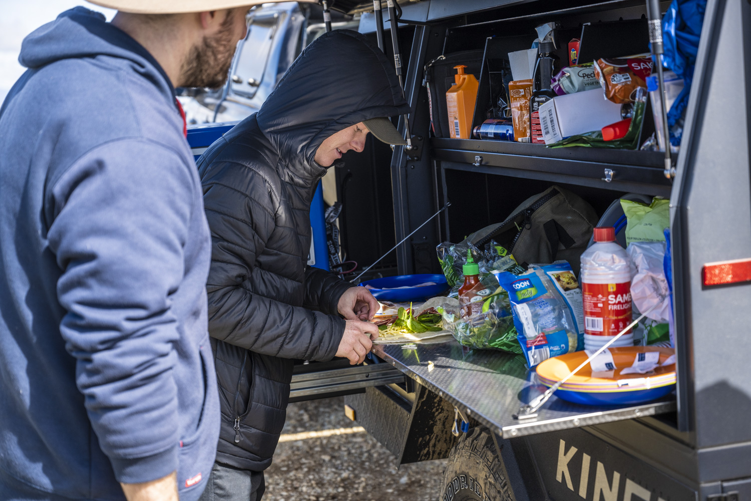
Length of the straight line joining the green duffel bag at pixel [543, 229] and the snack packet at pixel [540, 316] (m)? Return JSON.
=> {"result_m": 0.66}
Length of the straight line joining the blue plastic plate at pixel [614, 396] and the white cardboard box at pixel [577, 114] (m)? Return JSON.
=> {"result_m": 0.71}
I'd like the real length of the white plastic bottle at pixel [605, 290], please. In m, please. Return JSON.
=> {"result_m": 0.23}
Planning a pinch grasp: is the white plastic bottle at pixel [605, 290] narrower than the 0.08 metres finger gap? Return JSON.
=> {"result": false}
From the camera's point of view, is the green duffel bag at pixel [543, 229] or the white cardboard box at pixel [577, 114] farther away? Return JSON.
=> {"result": "green duffel bag"}
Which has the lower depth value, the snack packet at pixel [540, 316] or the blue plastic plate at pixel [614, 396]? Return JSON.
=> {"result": "blue plastic plate"}
